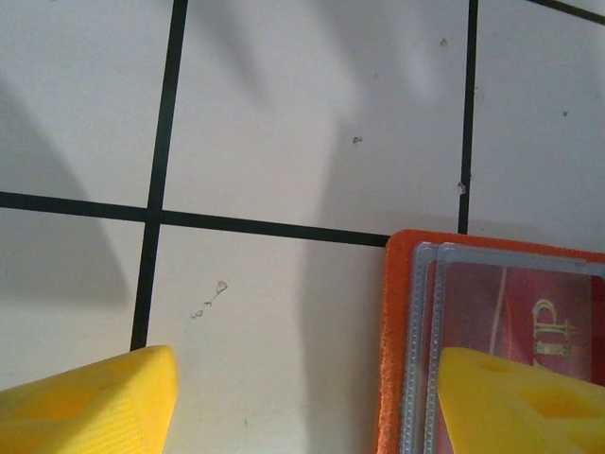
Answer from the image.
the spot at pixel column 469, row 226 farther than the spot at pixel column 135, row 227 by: 2.8 centimetres
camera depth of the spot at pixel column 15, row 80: 9.6 centimetres
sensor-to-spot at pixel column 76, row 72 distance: 9.9 centimetres
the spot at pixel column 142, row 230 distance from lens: 10.2 centimetres
